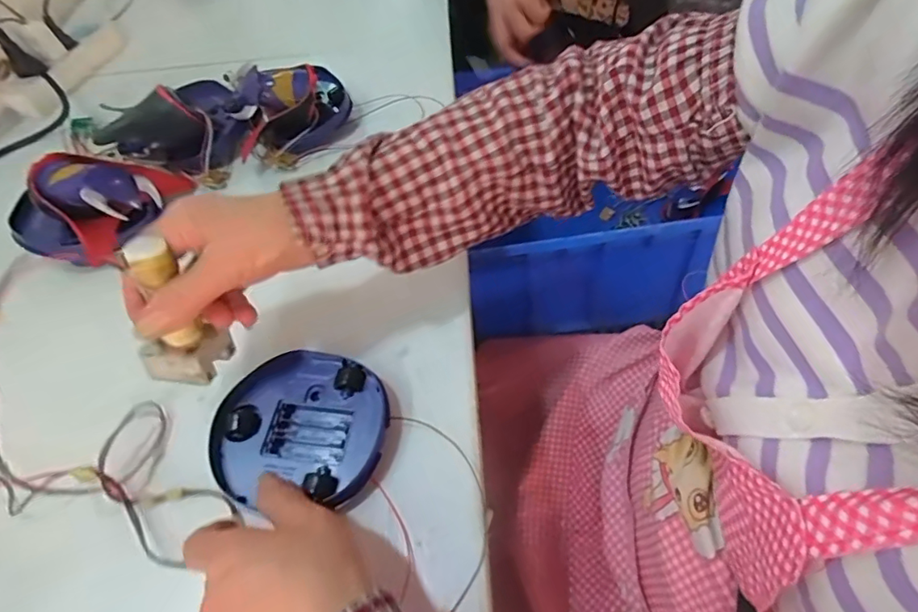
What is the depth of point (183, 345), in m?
0.301
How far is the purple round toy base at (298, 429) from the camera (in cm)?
35.0
